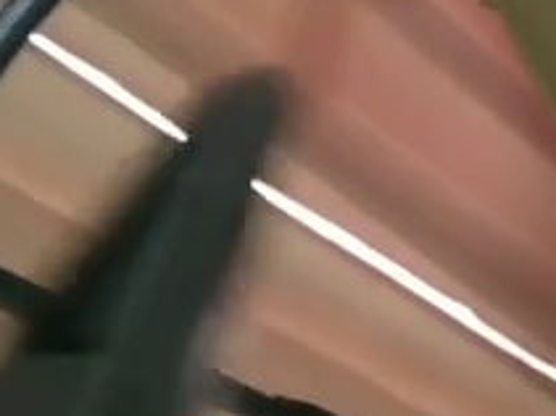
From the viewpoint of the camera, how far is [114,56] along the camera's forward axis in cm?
68.7

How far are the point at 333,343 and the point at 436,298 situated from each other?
121 millimetres

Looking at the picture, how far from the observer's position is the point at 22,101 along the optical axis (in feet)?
2.20

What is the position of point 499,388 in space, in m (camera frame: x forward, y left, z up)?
(1.000, -0.261, -0.214)

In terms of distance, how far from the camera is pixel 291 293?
83.4 centimetres

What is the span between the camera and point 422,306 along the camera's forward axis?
904 mm

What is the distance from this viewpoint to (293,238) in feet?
2.65

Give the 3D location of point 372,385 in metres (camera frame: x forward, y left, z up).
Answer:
(0.920, -0.103, -0.186)

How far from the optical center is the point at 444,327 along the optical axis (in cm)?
92.8

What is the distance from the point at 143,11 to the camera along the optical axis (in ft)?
2.23

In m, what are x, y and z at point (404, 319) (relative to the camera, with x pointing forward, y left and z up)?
(0.899, -0.134, -0.116)

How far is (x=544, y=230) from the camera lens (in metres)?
0.93

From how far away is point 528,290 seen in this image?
3.118ft
